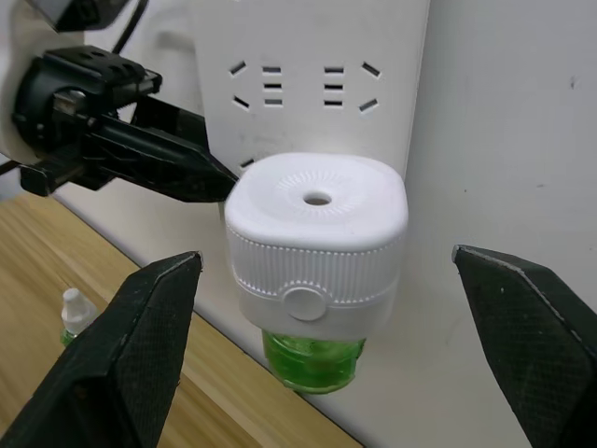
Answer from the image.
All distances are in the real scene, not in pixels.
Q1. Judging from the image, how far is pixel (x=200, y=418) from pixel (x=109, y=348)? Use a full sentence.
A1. A string stretched from pixel (x=200, y=418) to pixel (x=109, y=348) would measure 29.8 cm.

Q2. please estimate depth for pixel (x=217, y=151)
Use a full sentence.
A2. Along the camera's viewing axis, pixel (x=217, y=151) is 15.9 cm out.

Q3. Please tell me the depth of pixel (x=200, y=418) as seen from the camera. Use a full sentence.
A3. From where the picture was taken, pixel (x=200, y=418) is about 31.4 cm away.

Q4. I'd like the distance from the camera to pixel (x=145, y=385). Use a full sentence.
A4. The z-distance from the camera to pixel (x=145, y=385) is 6.7 cm.

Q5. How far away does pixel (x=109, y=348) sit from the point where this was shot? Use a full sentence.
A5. The distance between the lens and pixel (x=109, y=348) is 6.0 cm.

